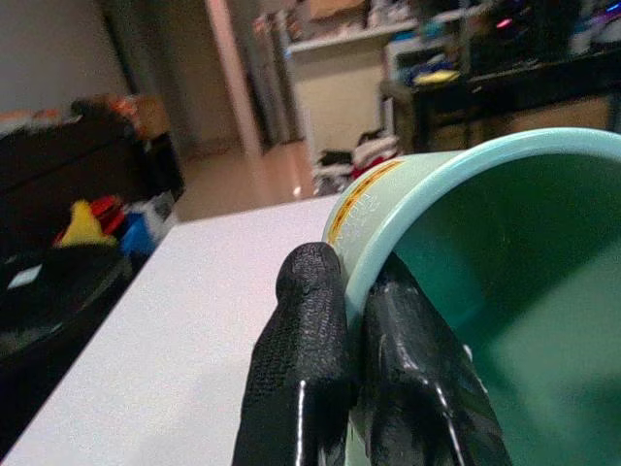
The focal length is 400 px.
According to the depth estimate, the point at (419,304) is 6.6 centimeters from the camera.
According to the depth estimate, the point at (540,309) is 12.7 centimeters from the camera.
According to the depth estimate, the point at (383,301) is 6.7 centimeters from the camera.
